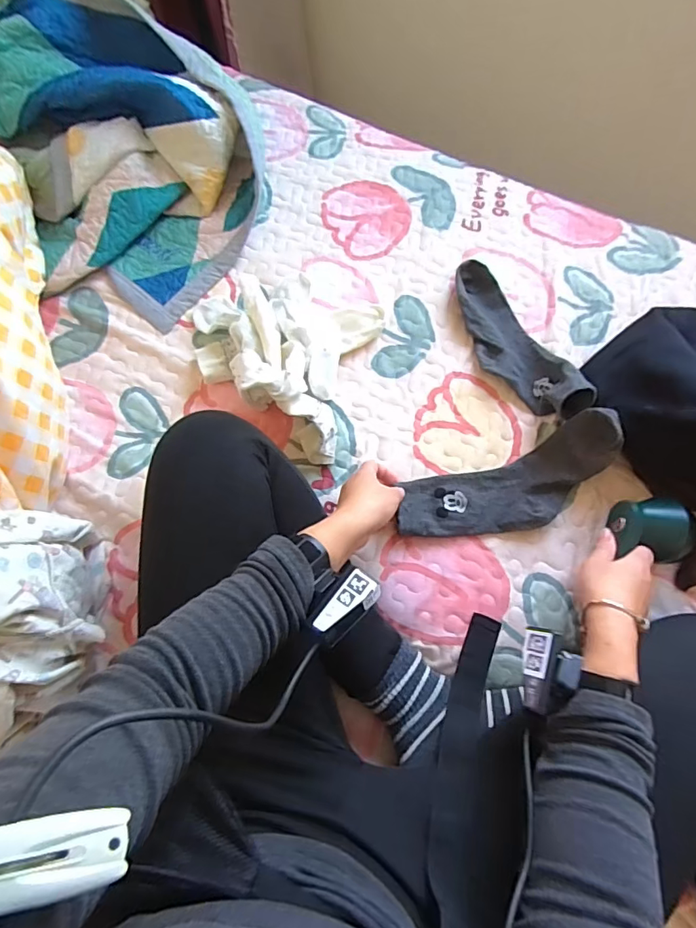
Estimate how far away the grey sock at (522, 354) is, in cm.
61.4
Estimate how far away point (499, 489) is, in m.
0.54
